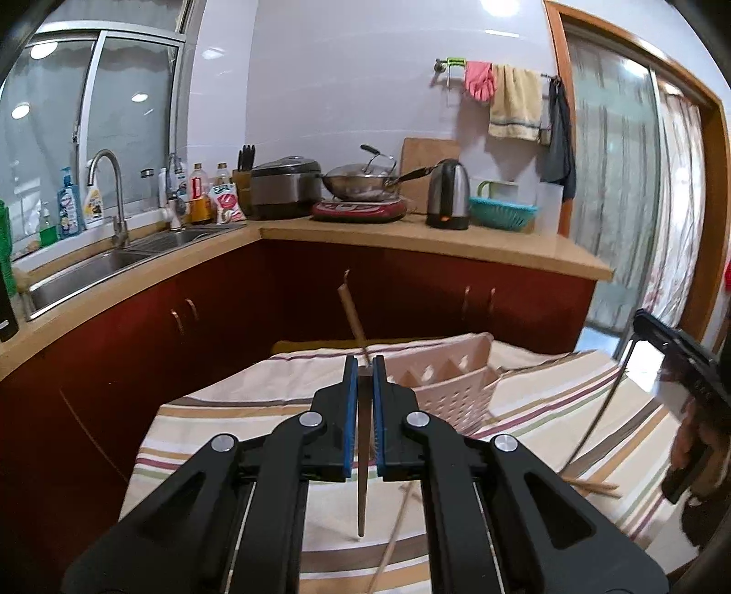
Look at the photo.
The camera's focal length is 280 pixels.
camera depth of pixel (527,366) - 54.0 cm.
deeper object, pixel (359,158) vs the striped cloth near (238,411) - Pixel (359,158).
pixel (189,145) camera distance - 102.6 cm.
nearest to cam (pixel (499,424)|pixel (503,119)) - Pixel (499,424).
estimated depth of pixel (415,92) - 103.6 cm.
estimated 3D distance, the striped cloth near (238,411) to pixel (359,158) - 121.1 cm.
depth of pixel (477,357) - 37.4 cm.
